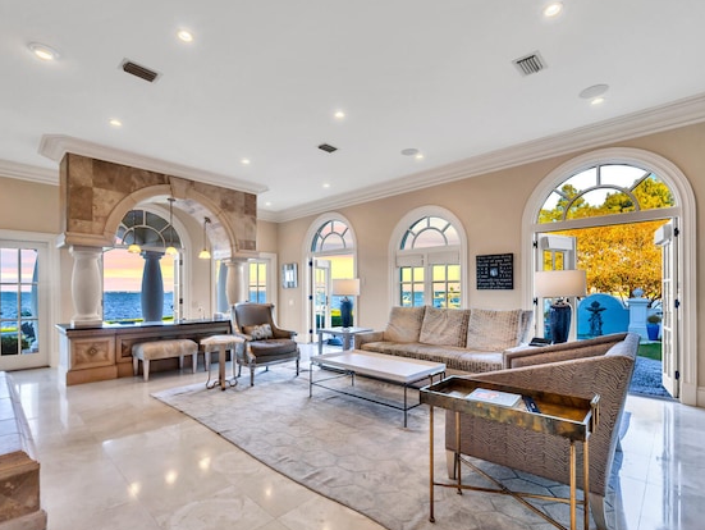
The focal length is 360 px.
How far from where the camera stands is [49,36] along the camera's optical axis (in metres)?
2.73

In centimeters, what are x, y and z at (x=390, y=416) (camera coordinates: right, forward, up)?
(36, 335, -145)

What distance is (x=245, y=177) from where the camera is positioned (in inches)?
243

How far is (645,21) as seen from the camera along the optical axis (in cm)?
265

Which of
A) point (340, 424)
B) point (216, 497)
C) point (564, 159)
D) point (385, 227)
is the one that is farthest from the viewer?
point (385, 227)

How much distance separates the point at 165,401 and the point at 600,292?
9.88 meters

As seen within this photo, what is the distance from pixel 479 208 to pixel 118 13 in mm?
4588

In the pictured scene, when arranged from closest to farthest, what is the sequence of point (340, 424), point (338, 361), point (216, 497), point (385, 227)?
point (216, 497) < point (340, 424) < point (338, 361) < point (385, 227)

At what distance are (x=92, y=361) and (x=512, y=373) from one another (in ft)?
16.8

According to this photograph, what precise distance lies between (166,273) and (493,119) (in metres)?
6.56

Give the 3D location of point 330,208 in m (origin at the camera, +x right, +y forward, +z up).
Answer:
(-0.46, 7.58, 1.18)

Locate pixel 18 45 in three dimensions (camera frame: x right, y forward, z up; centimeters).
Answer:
(-259, 281, 169)

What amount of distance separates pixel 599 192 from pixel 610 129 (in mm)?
705

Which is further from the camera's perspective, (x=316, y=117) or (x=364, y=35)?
(x=316, y=117)

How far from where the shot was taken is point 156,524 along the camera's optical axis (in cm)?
180

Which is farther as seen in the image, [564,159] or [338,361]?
[564,159]

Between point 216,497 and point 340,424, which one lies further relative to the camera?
point 340,424

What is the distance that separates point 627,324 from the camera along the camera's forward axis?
8.02 m

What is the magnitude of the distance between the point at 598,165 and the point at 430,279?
8.95 ft

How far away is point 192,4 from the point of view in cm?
246

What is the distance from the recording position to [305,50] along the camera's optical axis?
2.94m

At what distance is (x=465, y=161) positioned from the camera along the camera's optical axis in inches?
213

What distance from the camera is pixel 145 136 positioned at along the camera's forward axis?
4.49m
